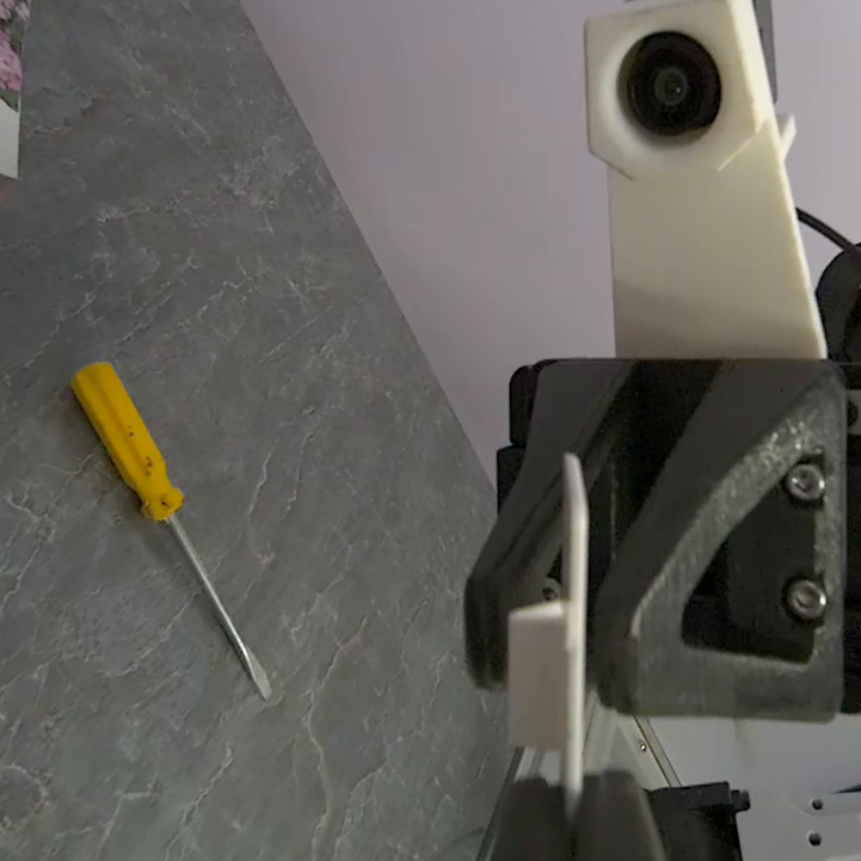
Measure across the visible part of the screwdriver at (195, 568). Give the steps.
True size ≈ 16.1 cm
Opposite edges: (87, 367), (267, 701)
Size in pixels = √((267 − 87)² + (701 − 367)²) = 379 px
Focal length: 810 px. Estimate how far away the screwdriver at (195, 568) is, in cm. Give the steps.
Distance from the camera = focal length × true size / size in pixels = 810 × 16.1 / 379 = 34.4 cm
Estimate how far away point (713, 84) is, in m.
0.137
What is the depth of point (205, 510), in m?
0.386
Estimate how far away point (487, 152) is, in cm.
64.5
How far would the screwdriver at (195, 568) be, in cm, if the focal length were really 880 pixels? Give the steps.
Distance from the camera = focal length × true size / size in pixels = 880 × 16.1 / 379 = 37.4 cm
